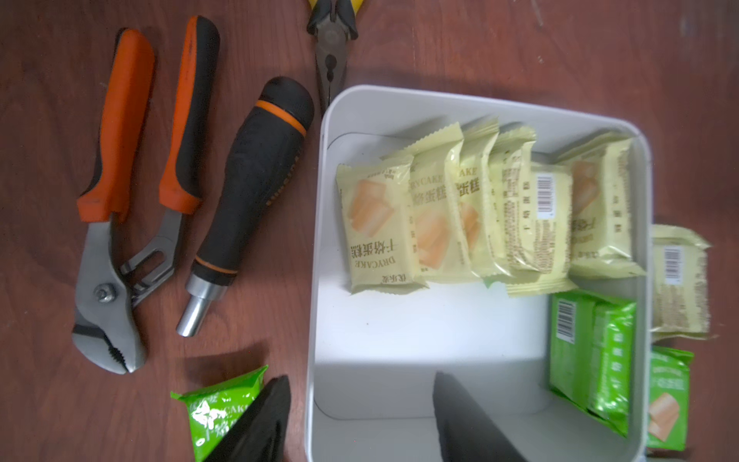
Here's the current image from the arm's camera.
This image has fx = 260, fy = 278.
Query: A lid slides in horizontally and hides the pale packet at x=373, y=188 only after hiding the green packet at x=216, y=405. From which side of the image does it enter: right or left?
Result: left
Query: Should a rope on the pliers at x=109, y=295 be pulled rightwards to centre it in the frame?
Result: yes
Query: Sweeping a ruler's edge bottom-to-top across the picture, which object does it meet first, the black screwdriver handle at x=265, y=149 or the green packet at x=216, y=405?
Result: the green packet
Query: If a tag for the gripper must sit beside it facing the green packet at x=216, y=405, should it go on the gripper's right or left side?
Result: left
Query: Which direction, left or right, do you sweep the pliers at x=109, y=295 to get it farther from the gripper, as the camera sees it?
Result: left
